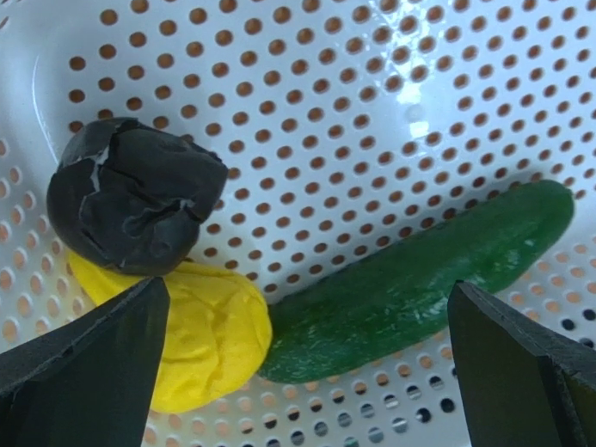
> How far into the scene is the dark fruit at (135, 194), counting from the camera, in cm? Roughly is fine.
Approximately 18 cm.
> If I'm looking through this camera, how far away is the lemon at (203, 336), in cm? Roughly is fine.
Close to 21 cm.
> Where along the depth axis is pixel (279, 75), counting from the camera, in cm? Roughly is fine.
It's 23 cm away.
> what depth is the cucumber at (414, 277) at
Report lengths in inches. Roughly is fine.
The depth is 10 in.
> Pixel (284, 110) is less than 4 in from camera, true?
No
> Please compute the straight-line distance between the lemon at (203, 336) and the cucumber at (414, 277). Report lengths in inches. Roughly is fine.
Straight line: 4 in.
